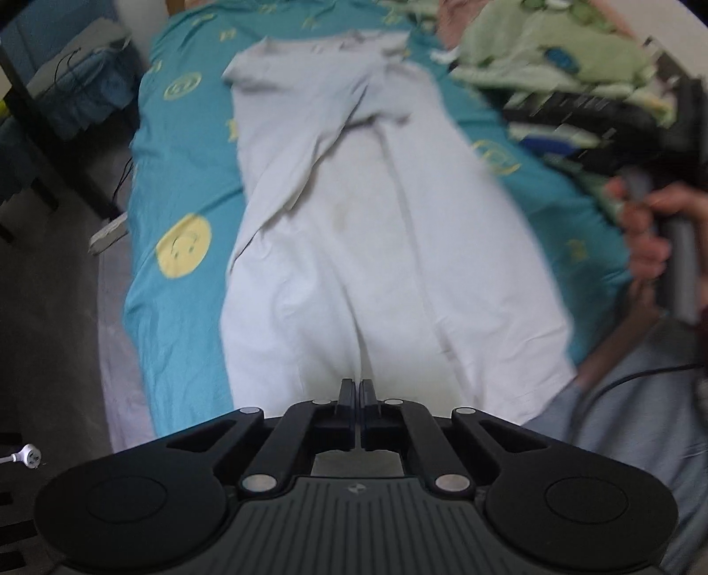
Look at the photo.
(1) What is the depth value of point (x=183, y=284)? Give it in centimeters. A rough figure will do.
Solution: 31cm.
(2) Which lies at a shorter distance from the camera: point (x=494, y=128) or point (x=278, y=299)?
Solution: Point (x=278, y=299).
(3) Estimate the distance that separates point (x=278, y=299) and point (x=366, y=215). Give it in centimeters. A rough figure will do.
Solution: 13cm.
